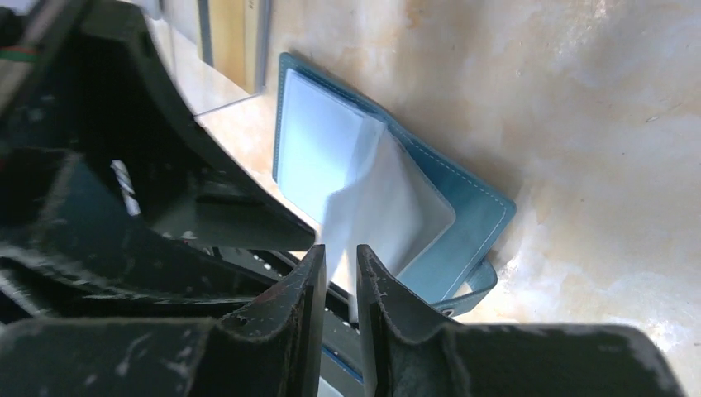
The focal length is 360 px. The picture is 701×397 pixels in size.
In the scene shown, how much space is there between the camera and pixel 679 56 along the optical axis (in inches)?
4.23

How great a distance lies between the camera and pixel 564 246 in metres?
0.156

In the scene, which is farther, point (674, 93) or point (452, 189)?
point (452, 189)

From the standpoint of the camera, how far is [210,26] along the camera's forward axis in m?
0.246

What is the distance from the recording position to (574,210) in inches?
5.77

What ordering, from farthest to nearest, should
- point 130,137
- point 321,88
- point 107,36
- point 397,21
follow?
1. point 321,88
2. point 397,21
3. point 130,137
4. point 107,36

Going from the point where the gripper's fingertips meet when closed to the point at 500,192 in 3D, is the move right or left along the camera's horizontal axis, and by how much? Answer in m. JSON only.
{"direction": "right", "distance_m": 0.072}

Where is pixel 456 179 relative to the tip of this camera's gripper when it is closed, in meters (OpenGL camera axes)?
(0.054, 0.031, -0.019)

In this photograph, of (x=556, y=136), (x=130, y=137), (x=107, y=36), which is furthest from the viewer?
(x=556, y=136)

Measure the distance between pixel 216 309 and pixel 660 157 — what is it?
0.164m

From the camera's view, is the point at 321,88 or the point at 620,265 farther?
the point at 321,88

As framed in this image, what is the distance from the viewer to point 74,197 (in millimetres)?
70

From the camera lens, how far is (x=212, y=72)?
0.919 feet

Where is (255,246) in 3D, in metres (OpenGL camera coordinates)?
(-0.046, -0.022, -0.174)

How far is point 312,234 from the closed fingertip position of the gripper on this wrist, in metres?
0.032

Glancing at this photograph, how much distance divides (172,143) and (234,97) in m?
0.170

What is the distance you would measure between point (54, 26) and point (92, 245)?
5.7 centimetres

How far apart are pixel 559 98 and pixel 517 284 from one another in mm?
94

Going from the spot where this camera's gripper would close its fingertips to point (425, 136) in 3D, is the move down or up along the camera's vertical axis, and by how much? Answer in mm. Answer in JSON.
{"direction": "up", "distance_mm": 52}

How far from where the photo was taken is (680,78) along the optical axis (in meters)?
0.109

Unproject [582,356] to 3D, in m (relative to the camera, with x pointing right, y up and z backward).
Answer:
(0.020, -0.014, -0.031)

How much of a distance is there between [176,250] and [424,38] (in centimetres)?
13.1

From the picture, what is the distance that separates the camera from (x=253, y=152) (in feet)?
0.960

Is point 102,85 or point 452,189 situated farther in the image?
point 452,189

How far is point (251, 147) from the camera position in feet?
0.957

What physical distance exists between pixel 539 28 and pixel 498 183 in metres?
0.065

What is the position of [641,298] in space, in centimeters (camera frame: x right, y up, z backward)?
(11.9, -4.0, -14.4)
